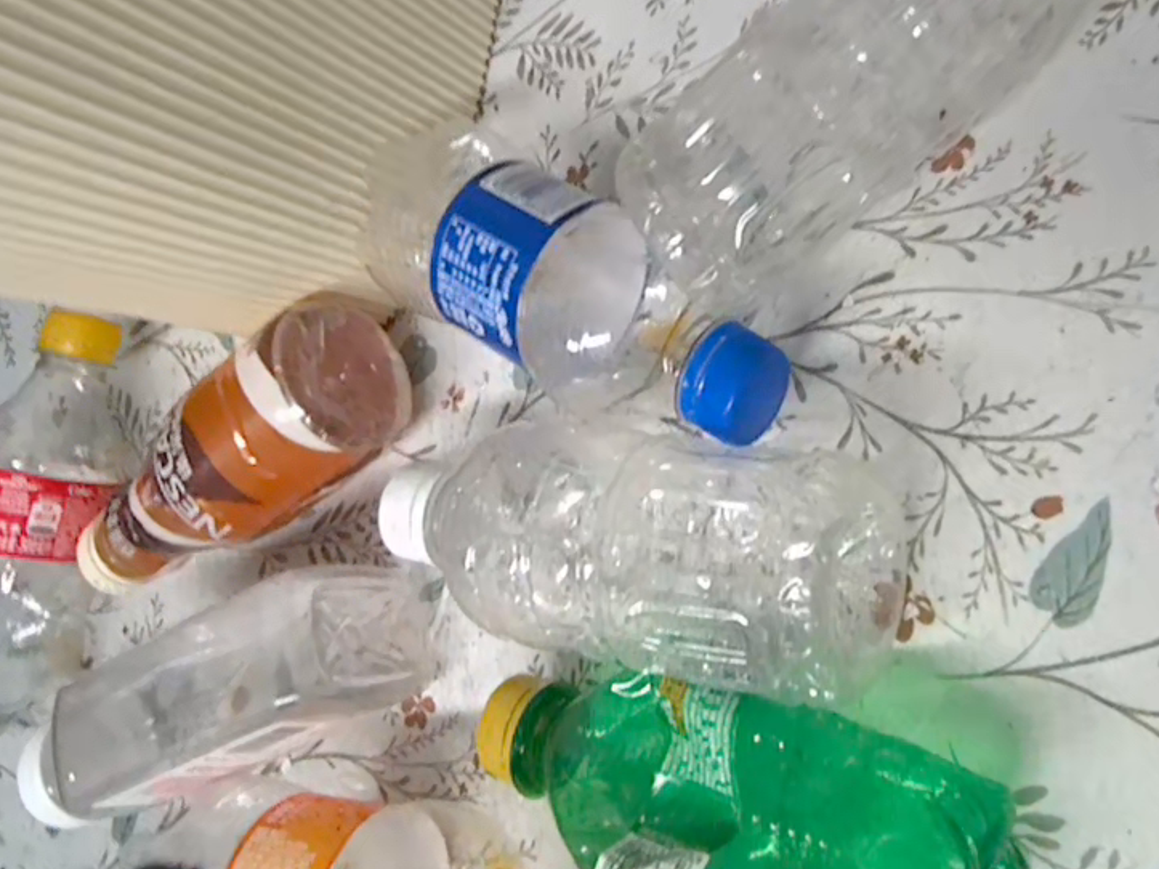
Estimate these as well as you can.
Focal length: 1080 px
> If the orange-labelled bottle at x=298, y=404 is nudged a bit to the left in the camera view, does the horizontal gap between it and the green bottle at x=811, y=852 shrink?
no
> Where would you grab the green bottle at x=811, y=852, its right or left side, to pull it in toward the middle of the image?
left
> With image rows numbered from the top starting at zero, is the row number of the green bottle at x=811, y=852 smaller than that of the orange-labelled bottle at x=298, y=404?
no
